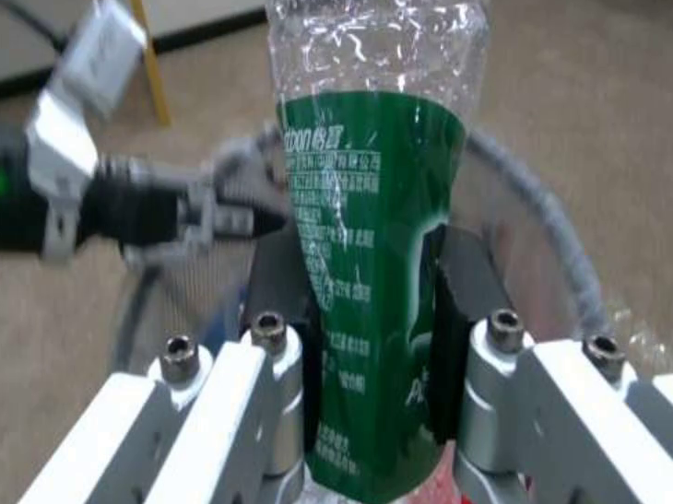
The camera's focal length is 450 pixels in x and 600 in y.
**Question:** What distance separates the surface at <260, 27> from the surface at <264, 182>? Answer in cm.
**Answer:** ~147.3 centimetres

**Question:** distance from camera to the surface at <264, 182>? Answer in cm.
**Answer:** ~29.2 centimetres

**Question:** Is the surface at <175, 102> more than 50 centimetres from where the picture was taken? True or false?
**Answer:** true

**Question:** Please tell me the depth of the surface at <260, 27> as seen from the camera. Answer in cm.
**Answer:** ~162.2 centimetres

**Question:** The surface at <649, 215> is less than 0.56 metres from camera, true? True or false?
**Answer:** false

